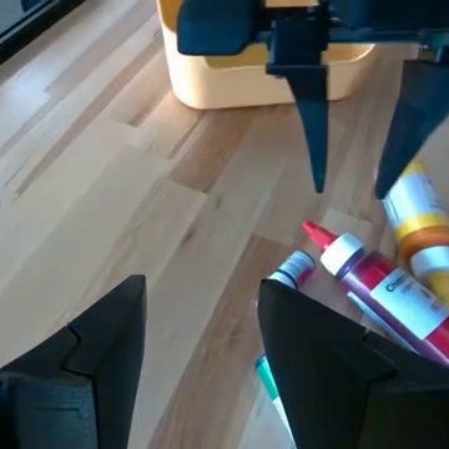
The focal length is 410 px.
Input: In photo terms, if a rope tied to the white label at (410, 303) is pulled leftwards, does the white label at (410, 303) move toward the centre or away from the centre?
Output: Toward the centre.
Input: If the screen darkens row by row starting at the top, which of the orange-yellow bottle at (413, 207) or the white label at (410, 303) goes dark first?
Output: The orange-yellow bottle.
Input: Would shifting the gripper slightly leftward, as seen by the camera, bring it nearer to the orange-yellow bottle at (413, 207)?
Output: No.
Input: Should a rope on the yellow cap at (443, 286) be pulled rightwards to centre it in the frame?
Output: No.
